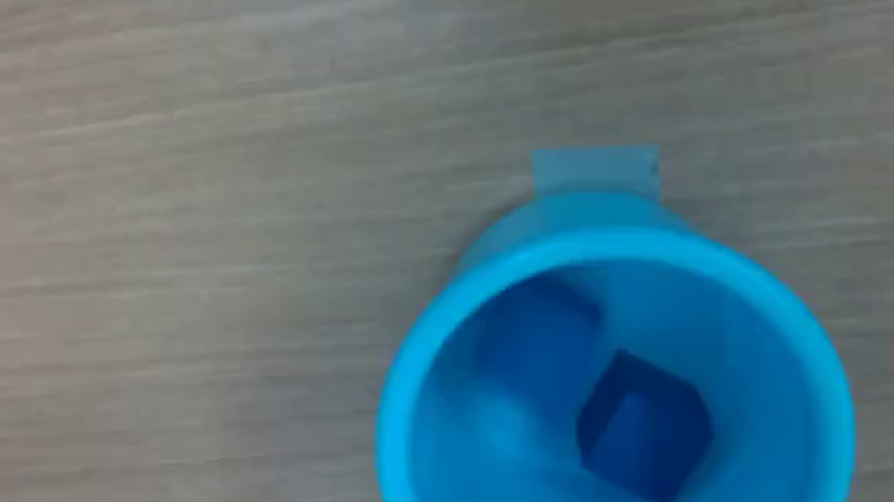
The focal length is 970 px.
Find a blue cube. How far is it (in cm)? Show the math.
Location: (644, 427)
Opposite edges: (587, 401), (701, 458)
Size in pixels = √((701 − 587)² + (458 − 401)²) = 127 px
True size ≈ 3.4 cm
Distance = focal length × true size / size in pixels = 970 × 3.4 / 127 = 26.0 cm
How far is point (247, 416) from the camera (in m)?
0.287
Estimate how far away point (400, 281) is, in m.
0.273
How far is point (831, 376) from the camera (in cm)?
19.3
